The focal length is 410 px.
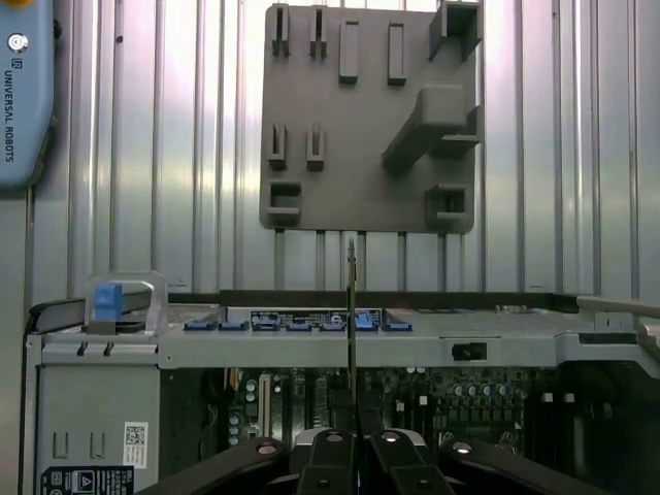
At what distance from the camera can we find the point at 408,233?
40.0 centimetres

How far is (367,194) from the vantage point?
393 millimetres

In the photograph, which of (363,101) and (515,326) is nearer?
(515,326)

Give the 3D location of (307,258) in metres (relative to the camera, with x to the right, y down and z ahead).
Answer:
(-0.021, 0.006, 0.396)

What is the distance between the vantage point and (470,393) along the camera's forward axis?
369 millimetres

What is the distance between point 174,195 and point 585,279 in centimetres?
41.4

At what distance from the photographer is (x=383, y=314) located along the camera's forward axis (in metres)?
0.37

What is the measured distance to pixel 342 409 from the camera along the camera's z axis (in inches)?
5.75

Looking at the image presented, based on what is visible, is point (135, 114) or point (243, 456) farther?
point (135, 114)

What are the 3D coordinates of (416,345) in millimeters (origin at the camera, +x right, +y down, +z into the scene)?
(48, 52, 227)

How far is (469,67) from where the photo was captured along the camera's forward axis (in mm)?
401

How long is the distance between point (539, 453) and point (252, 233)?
34.1 cm

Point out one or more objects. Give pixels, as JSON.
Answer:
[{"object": "ram", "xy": [351, 308]}]

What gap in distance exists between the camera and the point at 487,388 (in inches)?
14.59

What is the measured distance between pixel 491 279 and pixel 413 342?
20.9 cm

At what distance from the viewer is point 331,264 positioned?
39.7 centimetres

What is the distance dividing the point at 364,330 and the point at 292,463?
140 mm

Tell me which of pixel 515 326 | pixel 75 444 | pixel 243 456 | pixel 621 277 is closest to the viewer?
pixel 243 456
